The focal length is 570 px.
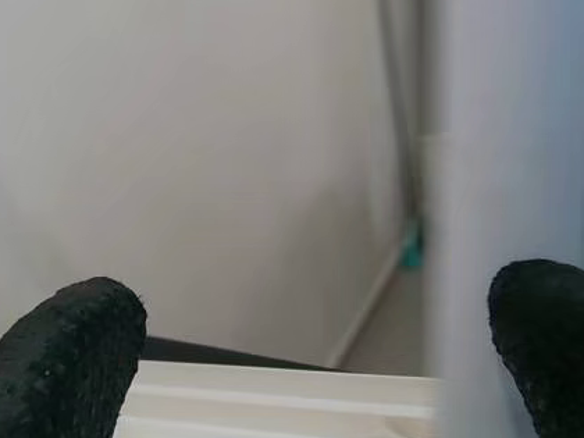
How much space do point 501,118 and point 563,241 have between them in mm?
24

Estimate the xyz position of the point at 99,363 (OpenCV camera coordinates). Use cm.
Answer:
(-2.7, 2.0, 7.8)

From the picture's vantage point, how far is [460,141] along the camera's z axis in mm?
100

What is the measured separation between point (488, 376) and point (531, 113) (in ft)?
0.150

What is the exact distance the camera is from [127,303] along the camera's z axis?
3.63 inches

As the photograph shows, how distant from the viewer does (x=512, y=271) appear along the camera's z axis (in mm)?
93

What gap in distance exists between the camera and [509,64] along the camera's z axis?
0.094m

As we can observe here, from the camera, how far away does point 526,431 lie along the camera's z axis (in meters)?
0.097

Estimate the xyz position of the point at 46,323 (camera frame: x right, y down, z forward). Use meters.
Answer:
(-0.033, 0.014, 0.076)

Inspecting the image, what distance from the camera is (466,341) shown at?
103 mm

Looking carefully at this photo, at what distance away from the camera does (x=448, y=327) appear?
0.345 feet

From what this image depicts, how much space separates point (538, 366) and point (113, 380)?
2.50 inches

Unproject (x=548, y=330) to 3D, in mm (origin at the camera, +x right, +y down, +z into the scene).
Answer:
(38, 16, 83)

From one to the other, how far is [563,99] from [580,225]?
0.074ft

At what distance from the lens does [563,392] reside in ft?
0.259

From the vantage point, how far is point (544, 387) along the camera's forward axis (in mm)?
82

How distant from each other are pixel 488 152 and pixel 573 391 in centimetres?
4.1
